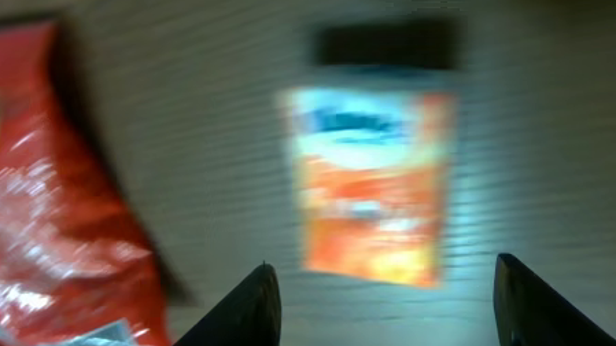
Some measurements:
Operator: Sideways distance, fingertips to the red snack bag at pixel x=48, y=275? No need to be exact.
Robot: left: 14 cm
Operator: How far past the fingertips, in the pointing direction, is the red snack bag at pixel x=48, y=275? No need to be exact.
Robot: 7 cm
